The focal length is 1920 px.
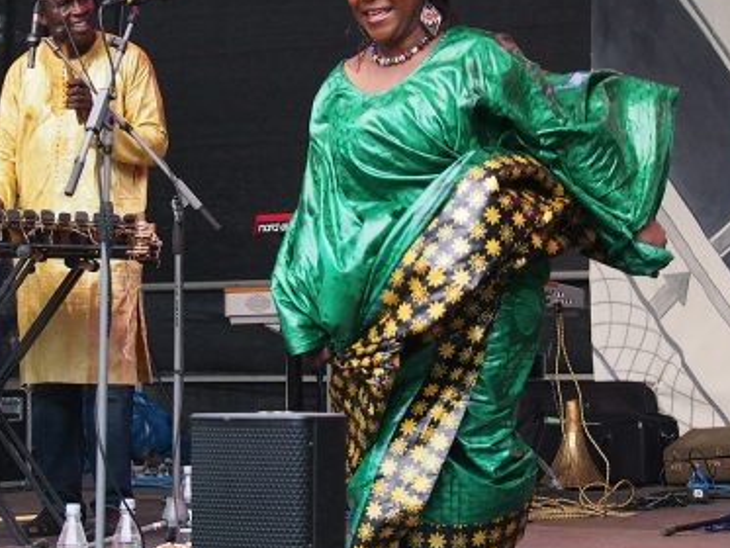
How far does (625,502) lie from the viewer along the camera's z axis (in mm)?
8462

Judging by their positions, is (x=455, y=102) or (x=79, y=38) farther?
(x=79, y=38)

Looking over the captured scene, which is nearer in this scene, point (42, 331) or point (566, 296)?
point (42, 331)

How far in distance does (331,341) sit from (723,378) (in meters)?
5.05

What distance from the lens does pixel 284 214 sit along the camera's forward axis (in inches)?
382

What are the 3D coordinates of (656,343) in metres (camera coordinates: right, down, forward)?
(1.46, 0.35, 9.63)

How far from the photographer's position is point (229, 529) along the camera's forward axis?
158 inches

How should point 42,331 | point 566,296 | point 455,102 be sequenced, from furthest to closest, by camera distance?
1. point 566,296
2. point 42,331
3. point 455,102

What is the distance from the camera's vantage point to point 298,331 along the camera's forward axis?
4.81 m

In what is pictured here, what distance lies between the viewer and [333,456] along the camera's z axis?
3990 millimetres

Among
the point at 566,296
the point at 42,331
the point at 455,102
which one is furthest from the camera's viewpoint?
the point at 566,296

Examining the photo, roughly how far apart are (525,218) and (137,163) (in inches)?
103

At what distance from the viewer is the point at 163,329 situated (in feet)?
34.1

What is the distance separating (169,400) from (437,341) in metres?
5.98

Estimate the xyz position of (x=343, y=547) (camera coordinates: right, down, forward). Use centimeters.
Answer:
(-4, 57, 400)

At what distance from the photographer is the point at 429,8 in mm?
4903

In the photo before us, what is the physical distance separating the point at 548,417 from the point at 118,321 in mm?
3034

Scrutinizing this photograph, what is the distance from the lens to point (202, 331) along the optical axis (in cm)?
1037

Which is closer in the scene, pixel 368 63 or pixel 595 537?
pixel 368 63

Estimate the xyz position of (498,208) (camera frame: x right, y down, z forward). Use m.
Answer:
(0.32, -0.16, 4.65)

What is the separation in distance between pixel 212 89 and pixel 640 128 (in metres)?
5.40

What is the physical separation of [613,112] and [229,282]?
5.34 meters

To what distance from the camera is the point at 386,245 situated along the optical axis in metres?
4.70
